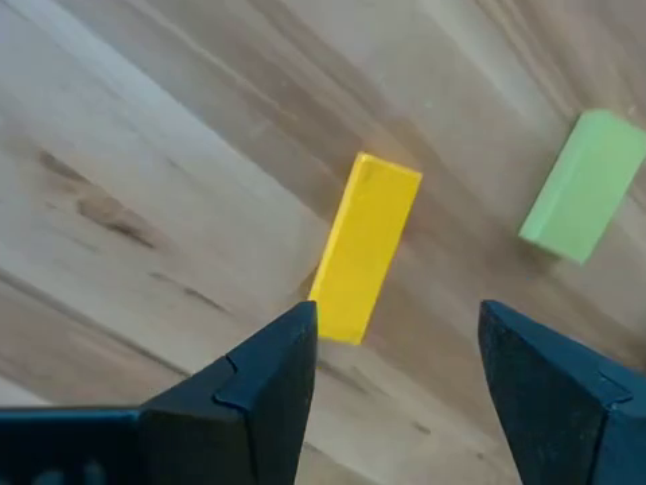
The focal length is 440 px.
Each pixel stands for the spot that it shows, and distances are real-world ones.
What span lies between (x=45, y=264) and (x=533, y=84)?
0.688ft

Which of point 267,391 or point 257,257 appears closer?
point 267,391

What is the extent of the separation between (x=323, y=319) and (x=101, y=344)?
0.092 meters

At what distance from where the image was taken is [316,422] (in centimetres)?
20.5

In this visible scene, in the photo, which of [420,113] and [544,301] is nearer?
[420,113]

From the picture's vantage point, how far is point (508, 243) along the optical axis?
0.193 m

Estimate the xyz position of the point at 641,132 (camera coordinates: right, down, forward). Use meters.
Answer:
(0.135, -0.047, 0.173)

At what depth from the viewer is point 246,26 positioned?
0.534 ft

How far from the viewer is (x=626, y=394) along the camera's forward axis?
5.8 centimetres

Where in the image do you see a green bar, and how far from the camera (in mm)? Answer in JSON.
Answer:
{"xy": [587, 204], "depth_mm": 178}

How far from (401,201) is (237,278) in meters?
0.075

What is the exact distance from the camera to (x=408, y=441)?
0.699 feet

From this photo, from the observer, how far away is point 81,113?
6.50 inches

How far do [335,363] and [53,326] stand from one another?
0.116 metres

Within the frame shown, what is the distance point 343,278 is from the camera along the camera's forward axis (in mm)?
176

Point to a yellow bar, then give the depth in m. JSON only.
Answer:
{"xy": [364, 248], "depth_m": 0.173}

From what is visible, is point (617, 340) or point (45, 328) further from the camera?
point (617, 340)

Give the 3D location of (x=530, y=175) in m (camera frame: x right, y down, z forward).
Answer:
(0.092, -0.030, 0.186)

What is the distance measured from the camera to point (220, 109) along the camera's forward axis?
0.169 meters
